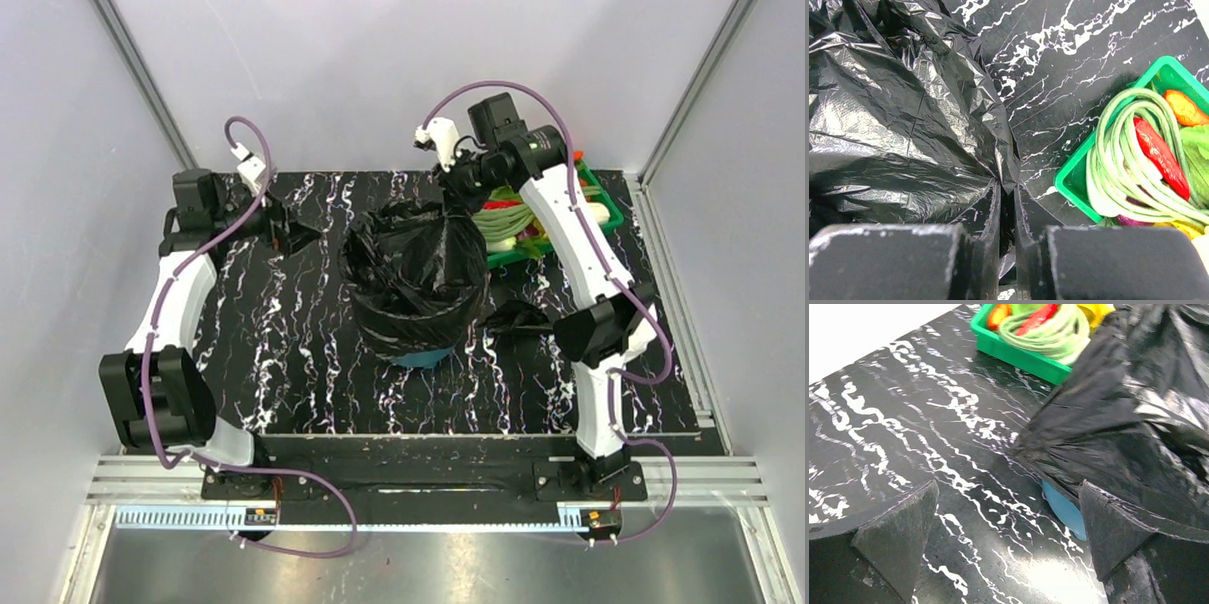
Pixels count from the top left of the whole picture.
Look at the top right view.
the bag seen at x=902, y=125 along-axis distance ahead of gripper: 1.1 inches
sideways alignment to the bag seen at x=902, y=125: left: 2.6 inches
